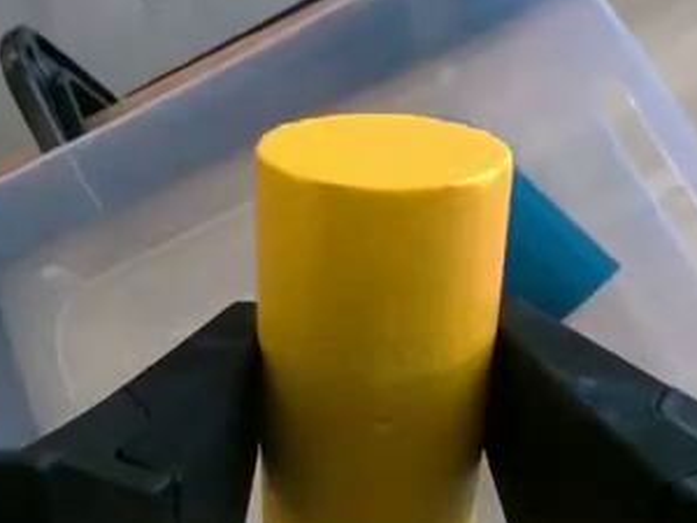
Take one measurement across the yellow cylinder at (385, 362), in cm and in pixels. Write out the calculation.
Actual span ≈ 2.5 cm
Edges: (266, 362), (489, 362)
Span in the image = 489 - 266 = 223 px
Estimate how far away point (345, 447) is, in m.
0.081
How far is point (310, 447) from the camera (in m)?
0.083
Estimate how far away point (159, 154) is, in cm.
22.5
